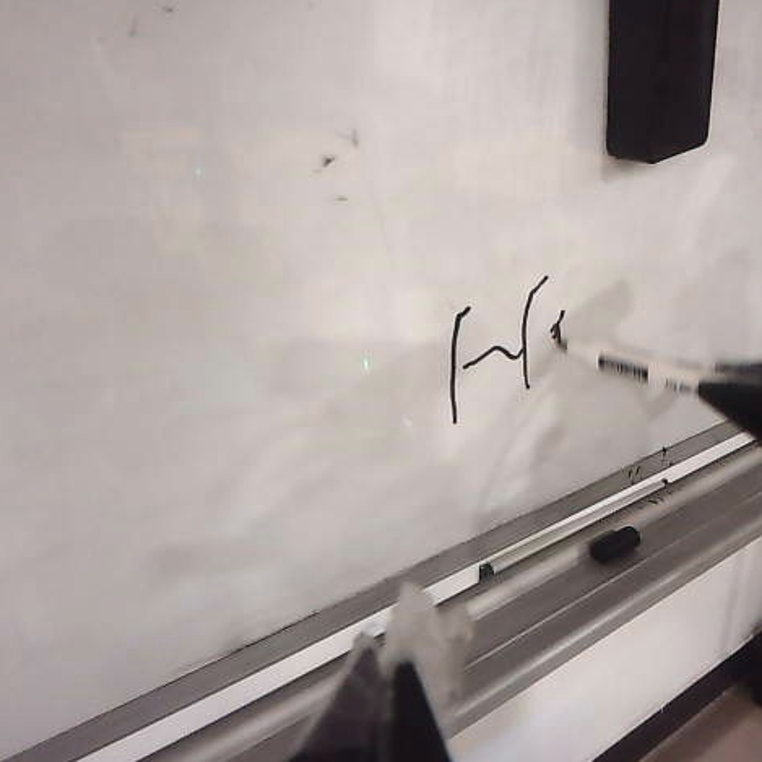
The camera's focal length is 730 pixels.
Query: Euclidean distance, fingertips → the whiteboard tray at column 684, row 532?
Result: About 33.9 centimetres.
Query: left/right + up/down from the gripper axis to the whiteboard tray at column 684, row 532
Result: Right: 16.9 centimetres; down: 14.8 centimetres.
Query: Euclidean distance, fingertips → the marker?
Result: About 22.4 centimetres.
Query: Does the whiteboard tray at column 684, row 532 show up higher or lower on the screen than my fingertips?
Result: Higher.
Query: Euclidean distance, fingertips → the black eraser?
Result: About 29.0 centimetres.
